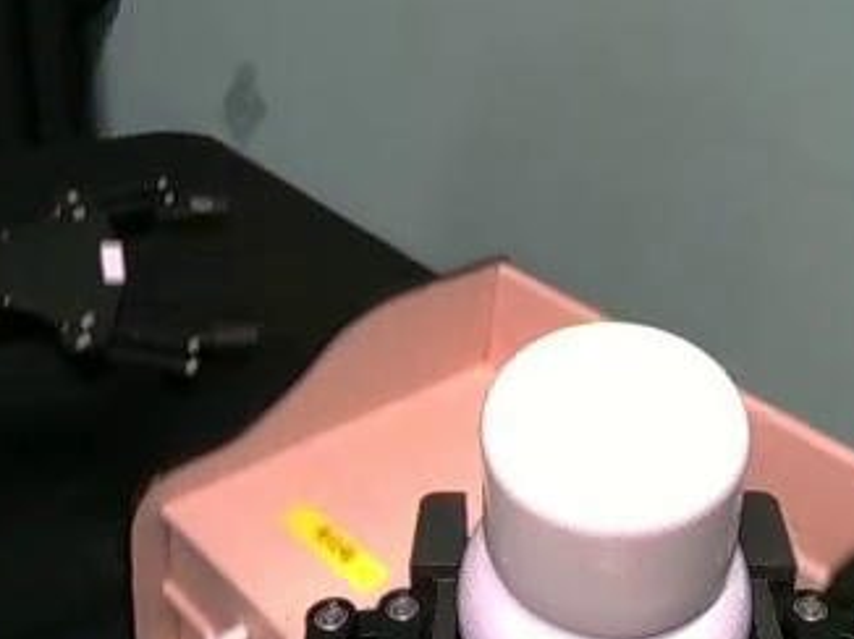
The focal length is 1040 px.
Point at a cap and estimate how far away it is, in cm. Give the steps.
Position in the image: (614, 425)
Opposite edges: (615, 323), (615, 637)
Size in pixels = 637 − 323 = 314 px
Actual size ≈ 4.0 cm
Distance from the camera = focal length × actual size ÷ size in pixels = 1040 × 4.0 ÷ 314 = 13.2 cm
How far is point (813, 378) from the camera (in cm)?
57.8
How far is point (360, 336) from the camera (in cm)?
43.2
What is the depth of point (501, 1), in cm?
67.8
